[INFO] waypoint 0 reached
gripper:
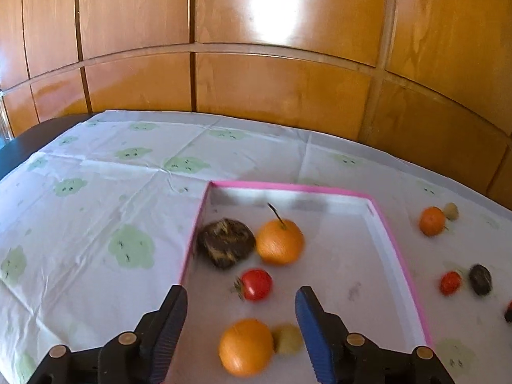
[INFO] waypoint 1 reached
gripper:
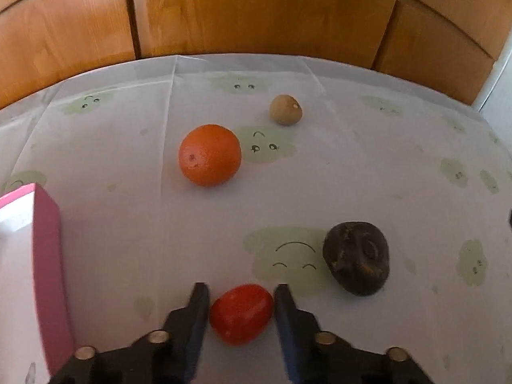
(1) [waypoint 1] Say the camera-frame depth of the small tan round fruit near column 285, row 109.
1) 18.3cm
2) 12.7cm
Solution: 1) 18.3cm
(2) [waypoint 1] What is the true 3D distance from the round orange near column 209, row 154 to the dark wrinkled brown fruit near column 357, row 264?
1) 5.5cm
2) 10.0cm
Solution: 2) 10.0cm
